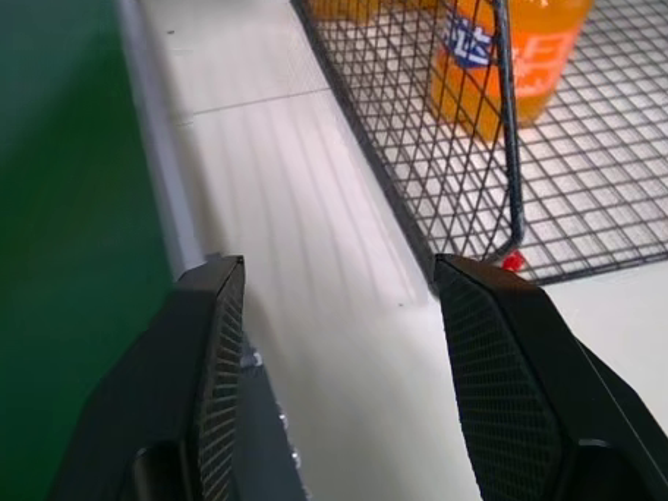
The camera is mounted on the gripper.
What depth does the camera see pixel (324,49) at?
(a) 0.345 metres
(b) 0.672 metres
(a)

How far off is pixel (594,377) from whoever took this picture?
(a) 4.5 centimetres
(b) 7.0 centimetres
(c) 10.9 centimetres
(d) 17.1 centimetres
(b)

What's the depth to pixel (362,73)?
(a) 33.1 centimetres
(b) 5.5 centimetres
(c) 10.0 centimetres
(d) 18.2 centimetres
(a)

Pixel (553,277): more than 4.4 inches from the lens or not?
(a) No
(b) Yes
(b)

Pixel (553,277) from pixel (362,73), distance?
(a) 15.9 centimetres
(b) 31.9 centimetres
(a)

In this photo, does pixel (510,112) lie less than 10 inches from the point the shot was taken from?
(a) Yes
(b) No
(a)

